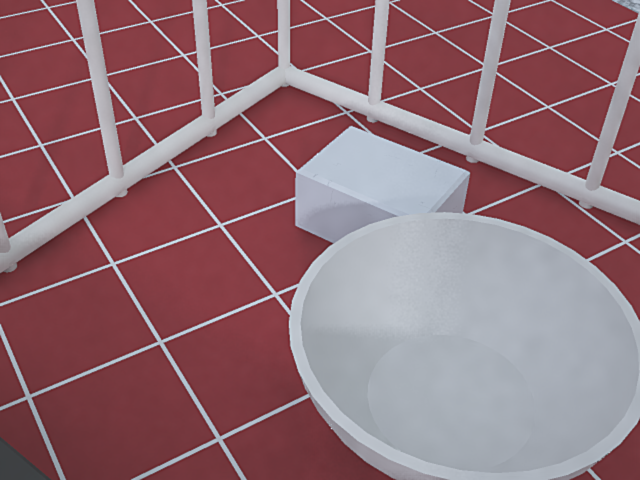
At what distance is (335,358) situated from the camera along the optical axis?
0.22 meters

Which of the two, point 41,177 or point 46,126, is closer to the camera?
point 41,177

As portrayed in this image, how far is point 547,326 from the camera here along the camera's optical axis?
8.99 inches

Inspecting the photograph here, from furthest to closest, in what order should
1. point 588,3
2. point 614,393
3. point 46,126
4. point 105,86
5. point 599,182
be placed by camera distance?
point 588,3
point 46,126
point 599,182
point 105,86
point 614,393

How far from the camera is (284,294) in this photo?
256mm

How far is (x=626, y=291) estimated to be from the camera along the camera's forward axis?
0.856 ft

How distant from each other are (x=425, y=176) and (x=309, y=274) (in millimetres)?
69

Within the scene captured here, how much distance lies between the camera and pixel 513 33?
1.308 ft

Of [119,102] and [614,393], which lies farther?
[119,102]

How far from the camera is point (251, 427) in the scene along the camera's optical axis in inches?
8.54

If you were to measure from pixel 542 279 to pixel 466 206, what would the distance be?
0.07 metres

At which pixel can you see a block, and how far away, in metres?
(372,185), 0.257 metres

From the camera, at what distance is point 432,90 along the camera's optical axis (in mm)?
355

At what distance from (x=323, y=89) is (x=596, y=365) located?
17.7 centimetres

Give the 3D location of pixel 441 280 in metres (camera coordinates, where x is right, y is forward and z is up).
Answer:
(0.037, 0.240, -0.012)

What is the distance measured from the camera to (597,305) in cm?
21.6

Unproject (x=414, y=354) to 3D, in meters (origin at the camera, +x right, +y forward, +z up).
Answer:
(0.028, 0.233, -0.034)

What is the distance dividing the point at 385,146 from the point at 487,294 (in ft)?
0.22
